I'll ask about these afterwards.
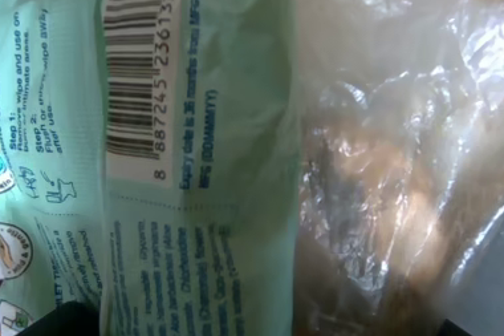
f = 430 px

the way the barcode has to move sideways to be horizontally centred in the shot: right.
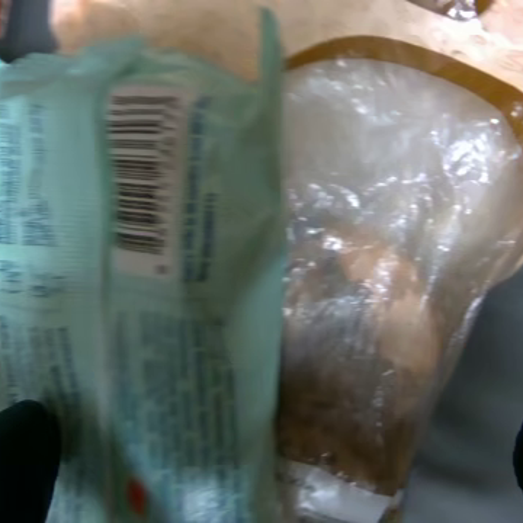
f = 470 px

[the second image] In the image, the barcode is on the left.
